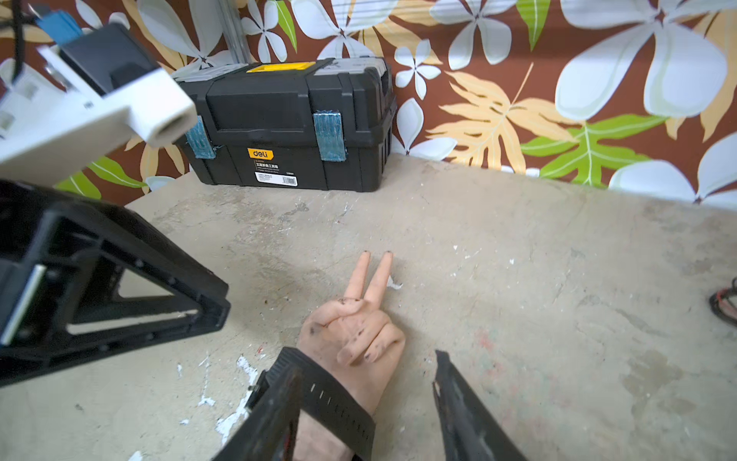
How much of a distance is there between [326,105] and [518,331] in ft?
1.238

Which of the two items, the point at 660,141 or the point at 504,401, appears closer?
the point at 504,401

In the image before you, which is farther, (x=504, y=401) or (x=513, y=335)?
(x=513, y=335)

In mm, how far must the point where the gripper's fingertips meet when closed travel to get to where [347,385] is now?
113

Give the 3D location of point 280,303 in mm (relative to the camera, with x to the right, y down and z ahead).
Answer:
(-107, 85, 320)

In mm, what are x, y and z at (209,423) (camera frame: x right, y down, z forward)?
(-141, 162, 231)

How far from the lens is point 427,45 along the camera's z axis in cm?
49.0

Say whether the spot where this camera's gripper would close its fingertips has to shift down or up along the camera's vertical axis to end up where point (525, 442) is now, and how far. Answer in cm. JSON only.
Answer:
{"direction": "down", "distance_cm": 10.6}

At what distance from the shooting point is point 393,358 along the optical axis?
8.66 inches

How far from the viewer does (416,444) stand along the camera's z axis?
208 mm

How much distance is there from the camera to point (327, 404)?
15.4cm

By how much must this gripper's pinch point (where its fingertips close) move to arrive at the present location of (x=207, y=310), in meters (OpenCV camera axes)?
(-0.087, -0.010, 0.045)

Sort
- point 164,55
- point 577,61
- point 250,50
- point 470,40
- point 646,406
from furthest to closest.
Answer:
point 250,50 → point 164,55 → point 470,40 → point 577,61 → point 646,406

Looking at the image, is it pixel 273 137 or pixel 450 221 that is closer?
pixel 450 221

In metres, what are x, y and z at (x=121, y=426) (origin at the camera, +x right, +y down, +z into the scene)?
(-0.224, 0.168, 0.236)

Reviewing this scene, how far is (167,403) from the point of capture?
247 millimetres

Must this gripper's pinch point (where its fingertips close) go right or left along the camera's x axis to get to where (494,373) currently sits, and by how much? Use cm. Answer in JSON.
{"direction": "right", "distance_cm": 11.9}

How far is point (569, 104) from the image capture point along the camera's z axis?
1.425ft

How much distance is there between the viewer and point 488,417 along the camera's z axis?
2.69 inches

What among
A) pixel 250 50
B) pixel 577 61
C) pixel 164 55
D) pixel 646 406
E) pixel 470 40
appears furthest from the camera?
pixel 250 50

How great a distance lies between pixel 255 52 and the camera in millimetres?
691

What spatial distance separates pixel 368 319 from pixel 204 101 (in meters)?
0.437

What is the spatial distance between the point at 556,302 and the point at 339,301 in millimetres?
245

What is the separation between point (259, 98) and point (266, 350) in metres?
0.349

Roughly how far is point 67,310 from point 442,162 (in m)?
0.551

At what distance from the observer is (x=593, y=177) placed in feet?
1.553

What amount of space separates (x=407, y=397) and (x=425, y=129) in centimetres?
50.0
